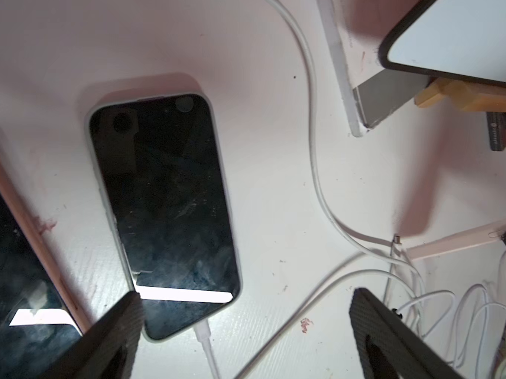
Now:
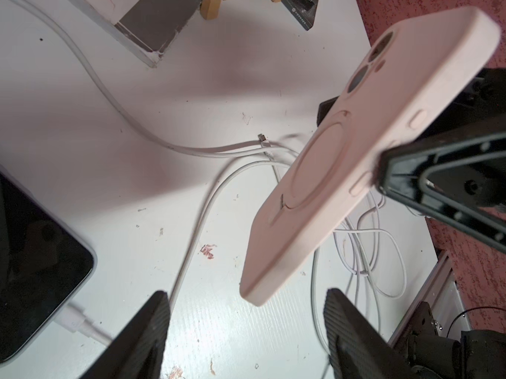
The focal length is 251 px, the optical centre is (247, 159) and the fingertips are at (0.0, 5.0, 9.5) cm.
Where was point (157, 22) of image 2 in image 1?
[383, 98]
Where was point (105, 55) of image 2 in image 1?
[328, 109]
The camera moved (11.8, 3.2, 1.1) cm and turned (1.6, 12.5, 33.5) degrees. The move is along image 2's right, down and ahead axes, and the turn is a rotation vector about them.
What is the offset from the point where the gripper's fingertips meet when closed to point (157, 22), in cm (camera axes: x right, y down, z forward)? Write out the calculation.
In image 1: (383, 98)
Lens distortion: small
Without the rotation = (383, 98) rotated by (-1.6, -12.5, -33.5) degrees = (272, 64)
Disparity in x = 272 - 157 = 115 px
Pixels from centre = 272 - 247 = 25 px
Depth = (focal length * move right - pixels from centre * move ahead) / disparity = (251 * 11.8 - 25 * 1.1) / 115 = (2961.8 - 27.5) / 115 = 2934.3 / 115 = 25.5 cm
Right of the camera: about -9.1 cm
Down from the camera: about -13.1 cm
Offset = (right, down, depth) - fingertips = (-9.1, -13.1, 25.5) - (0.0, 5.0, 9.5) = (-9.1, -18.1, 16.0) cm
If I closed now, would that point be between the fingertips? no
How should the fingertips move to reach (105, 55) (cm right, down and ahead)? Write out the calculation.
In image 1: (328, 109)
Lens distortion: small
Without the rotation = (328, 109) rotated by (-1.6, -12.5, -33.5) degrees = (236, 98)
Disparity in x = 236 - 105 = 131 px
Pixels from centre = 236 - 247 = -11 px
Depth = (focal length * move right - pixels from centre * move ahead) / disparity = (251 * 11.8 - (-11) * 1.1) / 131 = (2961.8 - (-12.1)) / 131 = 2973.9 / 131 = 22.7 cm
Right of the camera: about -12.8 cm
Down from the camera: about -8.9 cm
Offset = (right, down, depth) - fingertips = (-12.8, -8.9, 22.7) - (0.0, 5.0, 9.5) = (-12.8, -13.9, 13.2) cm
If I closed now, would that point be between the fingertips? no
